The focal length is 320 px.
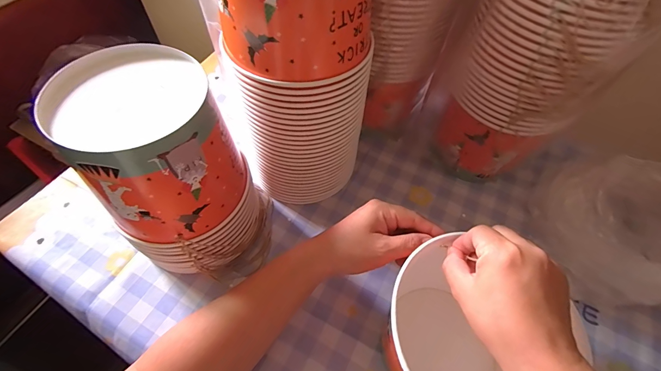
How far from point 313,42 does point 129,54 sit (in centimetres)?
17.3

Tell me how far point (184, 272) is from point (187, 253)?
6.2 cm

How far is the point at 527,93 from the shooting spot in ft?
1.146

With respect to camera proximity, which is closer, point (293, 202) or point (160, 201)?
point (160, 201)

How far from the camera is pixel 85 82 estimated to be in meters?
0.283

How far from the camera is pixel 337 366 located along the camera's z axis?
1.186 ft

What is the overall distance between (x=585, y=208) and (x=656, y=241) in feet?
0.526

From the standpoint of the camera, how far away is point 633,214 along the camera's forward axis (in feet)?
1.487

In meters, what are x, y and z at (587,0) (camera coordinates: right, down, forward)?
(0.216, -0.155, 0.269)

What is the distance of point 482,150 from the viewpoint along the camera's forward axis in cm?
44.6

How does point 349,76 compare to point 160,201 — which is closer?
point 160,201

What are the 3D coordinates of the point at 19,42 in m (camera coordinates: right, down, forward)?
(-0.706, -0.324, 0.727)

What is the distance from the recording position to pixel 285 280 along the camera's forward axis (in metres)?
0.309

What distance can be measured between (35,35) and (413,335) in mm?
1025

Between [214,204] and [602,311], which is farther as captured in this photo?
[602,311]

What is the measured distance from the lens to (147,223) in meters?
0.306

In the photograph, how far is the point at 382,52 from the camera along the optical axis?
0.402 m

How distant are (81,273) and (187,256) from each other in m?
0.161

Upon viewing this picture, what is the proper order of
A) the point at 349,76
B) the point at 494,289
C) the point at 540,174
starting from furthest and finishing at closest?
the point at 540,174
the point at 349,76
the point at 494,289

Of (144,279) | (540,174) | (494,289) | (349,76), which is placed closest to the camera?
(494,289)

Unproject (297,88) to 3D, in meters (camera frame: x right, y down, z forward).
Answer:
(-0.035, -0.101, 0.336)

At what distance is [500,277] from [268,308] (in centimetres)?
20.4

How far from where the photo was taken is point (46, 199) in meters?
0.456
